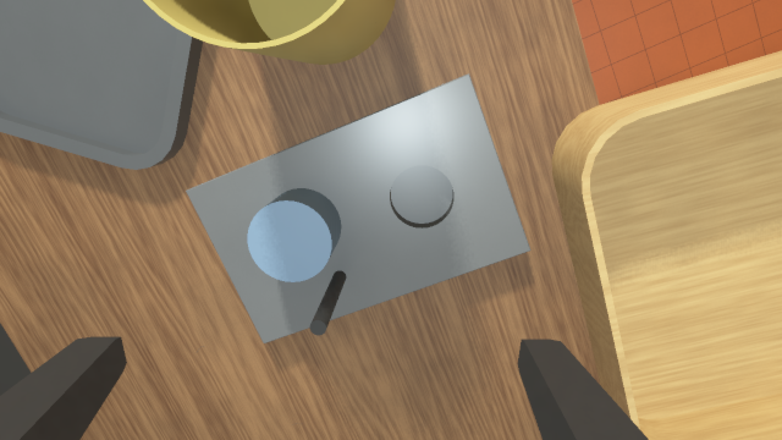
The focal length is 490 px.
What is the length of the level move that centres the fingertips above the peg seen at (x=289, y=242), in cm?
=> 5 cm
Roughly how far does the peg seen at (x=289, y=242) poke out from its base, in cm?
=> 3 cm
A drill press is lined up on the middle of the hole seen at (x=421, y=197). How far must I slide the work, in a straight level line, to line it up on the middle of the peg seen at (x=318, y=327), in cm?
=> 6 cm
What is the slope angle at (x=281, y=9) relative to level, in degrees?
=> 0 degrees
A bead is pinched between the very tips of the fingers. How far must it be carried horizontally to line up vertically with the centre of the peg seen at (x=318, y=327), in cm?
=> 6 cm
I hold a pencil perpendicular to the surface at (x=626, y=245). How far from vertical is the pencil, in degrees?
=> 0 degrees
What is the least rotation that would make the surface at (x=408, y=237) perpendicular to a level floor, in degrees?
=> 90 degrees
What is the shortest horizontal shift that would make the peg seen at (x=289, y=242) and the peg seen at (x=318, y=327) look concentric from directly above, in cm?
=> 3 cm
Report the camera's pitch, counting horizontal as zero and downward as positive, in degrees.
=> 75 degrees
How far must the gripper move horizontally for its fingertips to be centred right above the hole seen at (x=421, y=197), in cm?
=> 2 cm
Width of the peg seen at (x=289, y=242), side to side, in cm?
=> 4 cm
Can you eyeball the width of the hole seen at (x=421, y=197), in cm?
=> 3 cm
